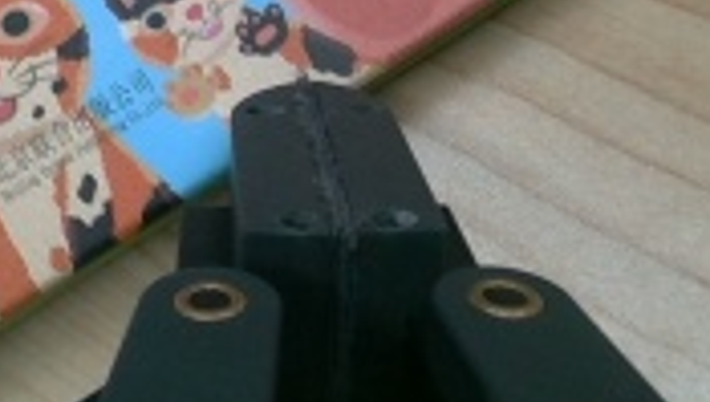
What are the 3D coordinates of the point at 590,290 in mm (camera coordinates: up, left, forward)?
(-10, -27, 110)

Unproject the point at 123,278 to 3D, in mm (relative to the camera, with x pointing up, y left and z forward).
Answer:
(-9, 26, 97)

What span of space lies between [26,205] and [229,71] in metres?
0.027

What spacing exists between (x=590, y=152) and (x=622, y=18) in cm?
2.0

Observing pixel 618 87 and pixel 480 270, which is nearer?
pixel 480 270

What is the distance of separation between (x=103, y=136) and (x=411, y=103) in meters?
0.039

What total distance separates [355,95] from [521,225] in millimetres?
31

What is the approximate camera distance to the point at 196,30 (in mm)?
101

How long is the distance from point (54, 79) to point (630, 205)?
7.1 cm

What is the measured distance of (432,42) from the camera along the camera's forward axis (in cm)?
11.4

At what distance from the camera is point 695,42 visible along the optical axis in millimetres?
120

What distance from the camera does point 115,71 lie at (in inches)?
3.90

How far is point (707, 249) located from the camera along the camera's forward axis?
0.111 meters

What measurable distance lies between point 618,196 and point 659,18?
0.087ft

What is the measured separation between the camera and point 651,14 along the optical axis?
4.81 inches

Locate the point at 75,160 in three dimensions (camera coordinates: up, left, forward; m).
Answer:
(0.004, 0.031, 0.096)

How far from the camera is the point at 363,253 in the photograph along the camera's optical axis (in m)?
0.073

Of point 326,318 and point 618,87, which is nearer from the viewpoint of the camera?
point 326,318

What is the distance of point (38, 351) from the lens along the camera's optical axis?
0.095m

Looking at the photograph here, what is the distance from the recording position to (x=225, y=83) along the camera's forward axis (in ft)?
0.325

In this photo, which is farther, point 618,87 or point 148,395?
point 618,87
